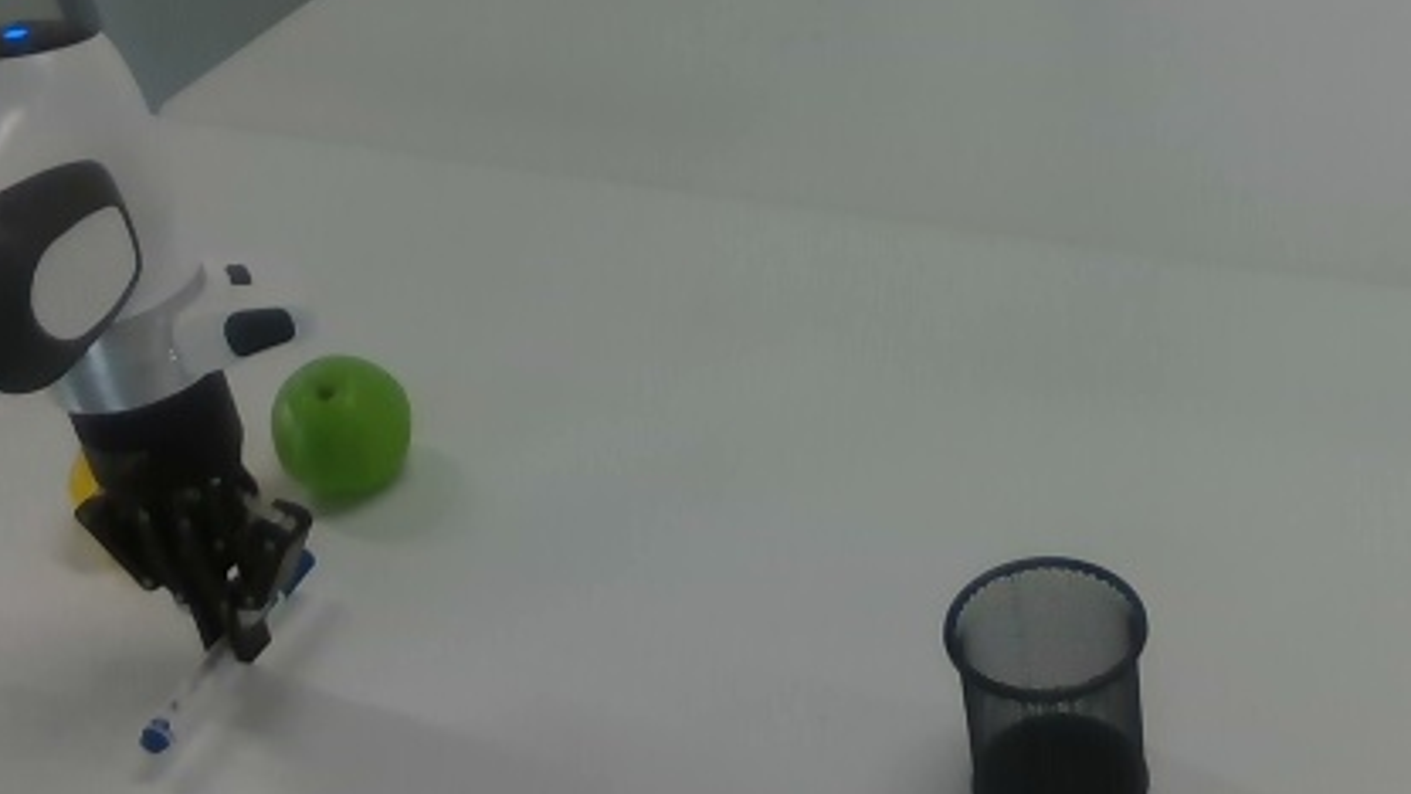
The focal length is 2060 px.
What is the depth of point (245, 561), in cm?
107.2
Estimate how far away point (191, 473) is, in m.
1.004
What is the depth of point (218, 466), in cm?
101.5
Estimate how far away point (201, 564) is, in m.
1.046
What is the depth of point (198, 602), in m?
1.081
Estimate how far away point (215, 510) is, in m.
1.027
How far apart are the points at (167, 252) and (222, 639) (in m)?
0.247
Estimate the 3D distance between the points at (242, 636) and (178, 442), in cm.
13.9
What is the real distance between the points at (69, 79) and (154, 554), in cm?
27.8
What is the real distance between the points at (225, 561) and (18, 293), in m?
0.251
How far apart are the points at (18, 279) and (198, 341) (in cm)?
13.8
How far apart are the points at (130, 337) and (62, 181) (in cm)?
10.0
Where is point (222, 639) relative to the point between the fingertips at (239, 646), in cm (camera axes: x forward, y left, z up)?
-0.1, 0.9, 0.4
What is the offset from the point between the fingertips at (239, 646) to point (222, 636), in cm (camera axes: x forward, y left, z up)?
-0.2, 0.9, 0.6
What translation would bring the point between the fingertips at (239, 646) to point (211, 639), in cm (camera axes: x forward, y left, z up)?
-0.9, 1.2, 0.5
